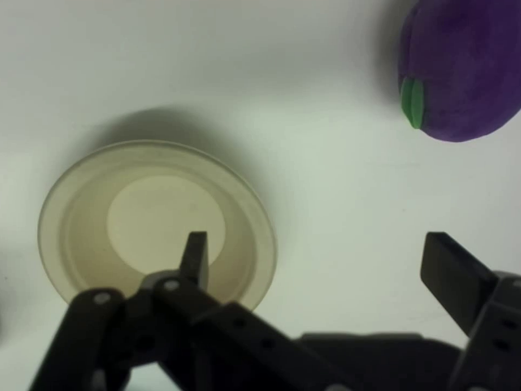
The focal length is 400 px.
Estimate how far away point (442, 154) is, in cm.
27.4
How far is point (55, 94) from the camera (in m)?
0.26
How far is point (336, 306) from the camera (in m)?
0.33
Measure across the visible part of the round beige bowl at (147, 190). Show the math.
Physical size ≈ 14.8 cm
Edges: (40, 219), (271, 227)
Size in the image = √((271 − 40)² + (227 − 219)²) = 231 px
